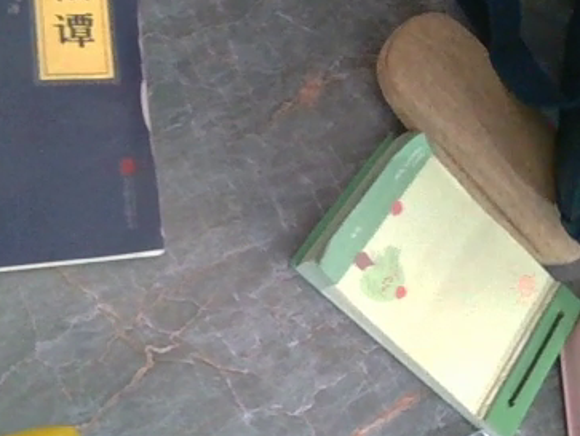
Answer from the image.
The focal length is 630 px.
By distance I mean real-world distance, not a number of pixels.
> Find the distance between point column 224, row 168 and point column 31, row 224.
9.0 cm
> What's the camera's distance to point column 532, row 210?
32.7 cm
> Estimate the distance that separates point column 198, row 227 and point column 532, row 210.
17.4 cm
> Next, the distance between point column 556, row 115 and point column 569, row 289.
10.5 cm
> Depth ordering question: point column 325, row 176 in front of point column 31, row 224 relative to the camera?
No
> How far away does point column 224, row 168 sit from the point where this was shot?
30.6 cm
